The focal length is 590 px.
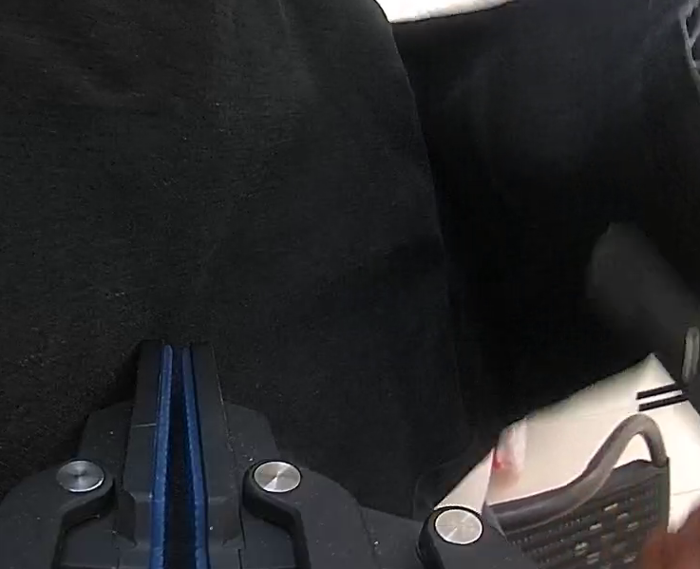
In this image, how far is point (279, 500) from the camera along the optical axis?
0.073 meters

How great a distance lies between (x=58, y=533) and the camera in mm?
60

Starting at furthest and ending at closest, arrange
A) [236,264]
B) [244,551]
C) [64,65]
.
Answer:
[236,264], [64,65], [244,551]

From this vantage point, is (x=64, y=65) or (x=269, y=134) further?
(x=269, y=134)

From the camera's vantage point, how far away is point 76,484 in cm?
6.9

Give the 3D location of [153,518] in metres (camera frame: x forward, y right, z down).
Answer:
(0.070, -0.024, 0.031)

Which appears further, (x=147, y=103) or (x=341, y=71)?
(x=341, y=71)

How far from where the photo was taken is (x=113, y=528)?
6.7cm

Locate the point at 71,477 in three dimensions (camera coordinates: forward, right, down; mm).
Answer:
(70, -36, 27)

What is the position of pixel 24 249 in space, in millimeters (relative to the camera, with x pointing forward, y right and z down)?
(86, -53, -5)

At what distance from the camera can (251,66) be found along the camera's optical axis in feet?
0.448

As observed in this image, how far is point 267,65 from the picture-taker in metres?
0.143

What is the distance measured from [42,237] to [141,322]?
1.03 inches

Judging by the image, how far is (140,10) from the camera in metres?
0.107

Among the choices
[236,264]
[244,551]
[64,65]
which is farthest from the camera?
[236,264]

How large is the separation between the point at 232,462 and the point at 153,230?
1.98 inches

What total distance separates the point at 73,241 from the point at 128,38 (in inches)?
1.72

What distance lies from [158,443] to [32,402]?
0.076 feet

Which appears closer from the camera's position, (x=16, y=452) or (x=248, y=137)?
(x=16, y=452)

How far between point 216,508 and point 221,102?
0.089 meters

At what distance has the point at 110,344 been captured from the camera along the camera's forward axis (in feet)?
0.329

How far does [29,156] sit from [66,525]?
62 millimetres

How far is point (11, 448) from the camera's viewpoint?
8.0cm
